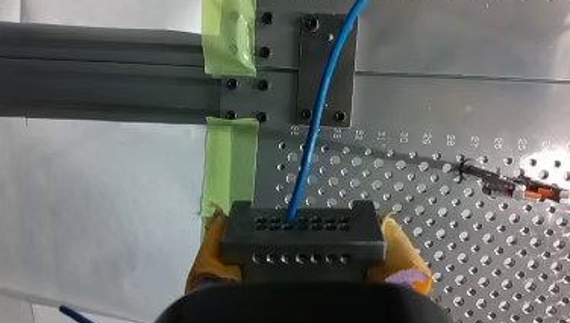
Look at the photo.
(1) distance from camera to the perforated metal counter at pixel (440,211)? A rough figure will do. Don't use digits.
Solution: forty-one centimetres
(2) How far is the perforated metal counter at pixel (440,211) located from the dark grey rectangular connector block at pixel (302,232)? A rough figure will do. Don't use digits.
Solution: thirty-two centimetres
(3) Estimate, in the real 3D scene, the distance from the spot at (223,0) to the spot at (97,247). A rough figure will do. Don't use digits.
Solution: twenty-seven centimetres
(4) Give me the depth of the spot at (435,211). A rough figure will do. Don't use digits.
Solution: forty-one centimetres
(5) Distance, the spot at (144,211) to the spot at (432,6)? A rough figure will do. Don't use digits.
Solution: thirty-three centimetres
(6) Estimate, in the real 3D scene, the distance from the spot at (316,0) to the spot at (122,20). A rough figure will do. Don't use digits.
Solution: eighteen centimetres
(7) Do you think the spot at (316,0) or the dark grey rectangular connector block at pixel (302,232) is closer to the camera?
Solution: the dark grey rectangular connector block at pixel (302,232)
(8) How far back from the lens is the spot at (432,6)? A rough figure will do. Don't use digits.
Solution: forty centimetres
